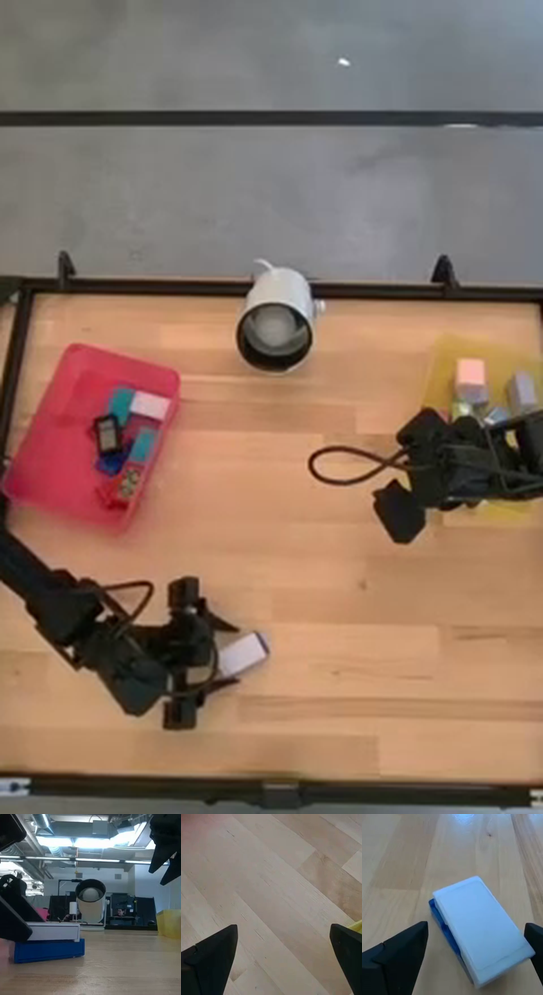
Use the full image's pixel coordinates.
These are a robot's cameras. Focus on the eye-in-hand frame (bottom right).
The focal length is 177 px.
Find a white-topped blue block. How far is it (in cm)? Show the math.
Position in the image: (479, 927)
Opposite edges: (453, 884), (505, 971)
Span in pixels = sqrt((505 - 453)**2 + (971 - 884)**2) = 101 px
Real span ~ 6.1 cm
Depth = focal length * real span / span in pixels = 177 * 6.1 / 101 = 10.7 cm
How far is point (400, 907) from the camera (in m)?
0.145
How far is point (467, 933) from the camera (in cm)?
9.8
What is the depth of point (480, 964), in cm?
8.8
